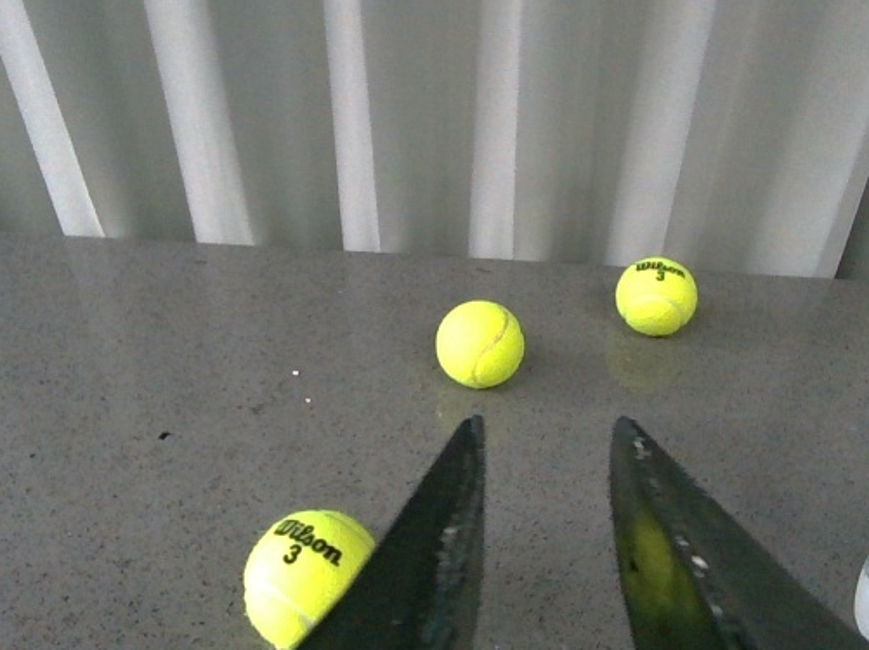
<question>How far do I need to slide sideways to line up with the Wilson ball at 479,340? Use a full sentence.</question>
<answer>The lateral shift required before the jaws line up with the Wilson ball at 479,340 is 0.006 m to the left.</answer>
<question>Forward gap along the approach axis between gripper tips and the Wilson ball at 479,340? Use a full sentence.</question>
<answer>In the gripper's forward direction, the gap from the tips to the Wilson ball at 479,340 measures 0.346 m.</answer>
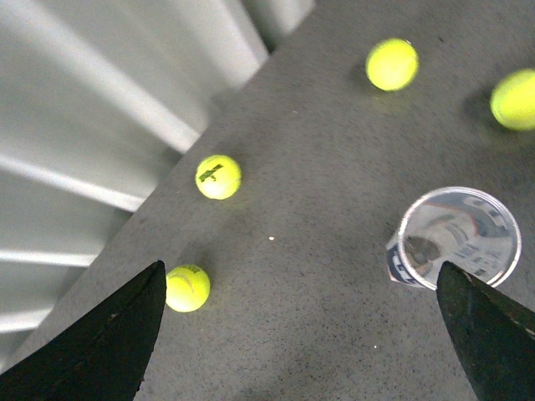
<question>How far do I need to slide sideways to line up with the can? Use a full sentence.</question>
<answer>The lateral shift required before the jaws line up with the can is 0.161 m to the right.</answer>
<question>Forward gap along the approach axis between gripper tips and the can? Use a full sentence.</question>
<answer>In the gripper's forward direction, the gap from the tips to the can measures 0.154 m.</answer>
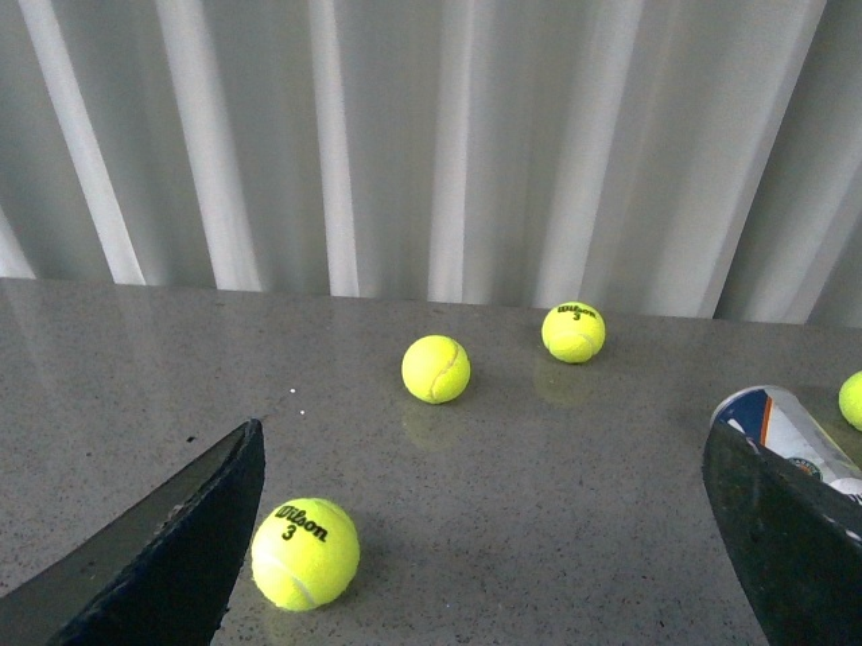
<question>How far do I need to slide sideways to line up with the can? Use a full sentence.</question>
<answer>The lateral shift required before the jaws line up with the can is 0.245 m to the right.</answer>
<question>Forward gap along the approach axis between gripper tips and the can? Use a full sentence.</question>
<answer>In the gripper's forward direction, the gap from the tips to the can measures 0.237 m.</answer>
